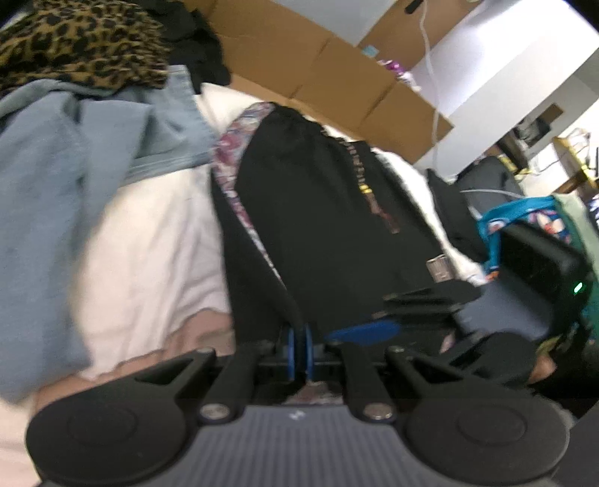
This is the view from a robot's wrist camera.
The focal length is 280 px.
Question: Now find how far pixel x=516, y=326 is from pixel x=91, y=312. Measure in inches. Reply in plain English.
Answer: The distance separating pixel x=91, y=312 and pixel x=516, y=326 is roughly 13.3 inches.

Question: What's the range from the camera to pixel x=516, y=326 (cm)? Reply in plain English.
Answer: The camera sees pixel x=516, y=326 at a depth of 15.1 centimetres.

